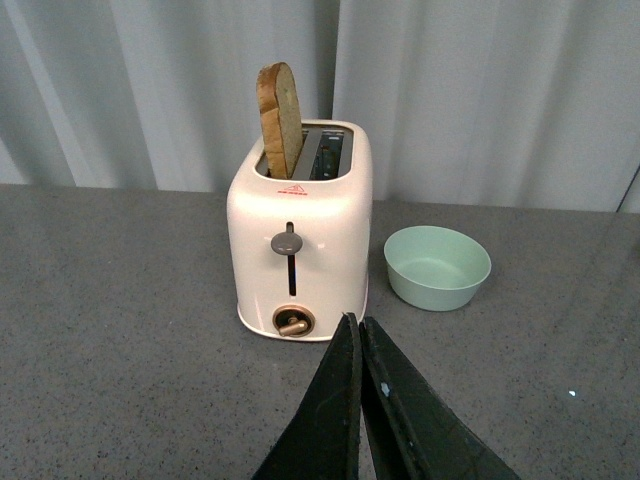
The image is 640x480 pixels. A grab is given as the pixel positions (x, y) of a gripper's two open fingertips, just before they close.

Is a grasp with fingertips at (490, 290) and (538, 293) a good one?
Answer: No

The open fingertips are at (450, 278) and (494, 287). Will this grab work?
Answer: Yes

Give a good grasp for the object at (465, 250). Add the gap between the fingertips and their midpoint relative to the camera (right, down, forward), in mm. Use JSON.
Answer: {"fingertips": [[450, 278], [494, 287]], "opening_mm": 49, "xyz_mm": [177, 43, 462]}

